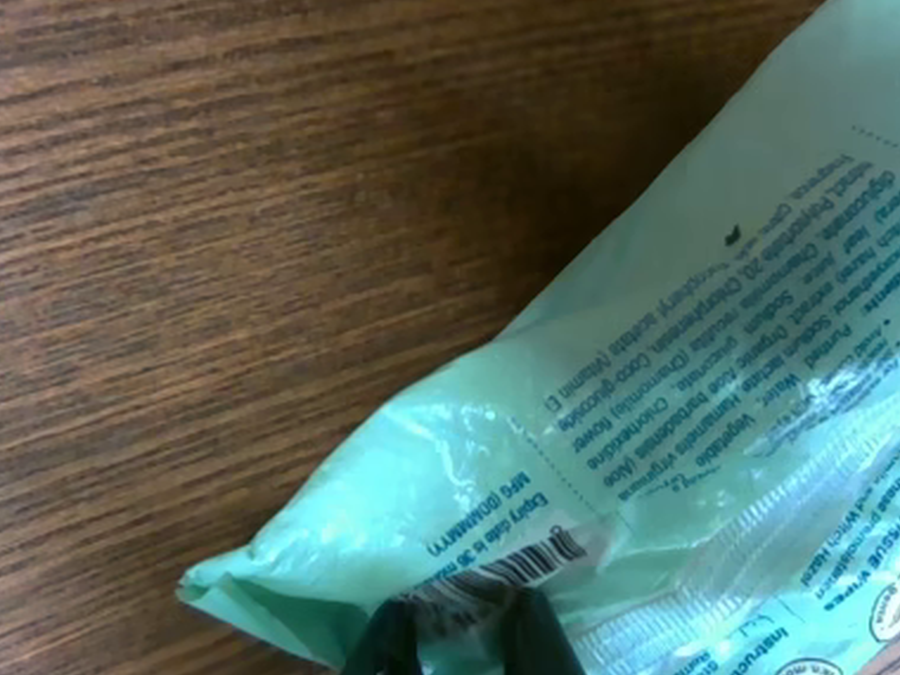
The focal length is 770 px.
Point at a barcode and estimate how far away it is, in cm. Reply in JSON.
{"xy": [472, 590], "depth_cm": 8.5}
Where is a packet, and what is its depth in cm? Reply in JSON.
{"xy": [730, 451], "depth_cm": 8.4}
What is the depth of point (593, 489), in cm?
8.1
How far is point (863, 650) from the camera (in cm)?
10.4
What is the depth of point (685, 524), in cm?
8.7
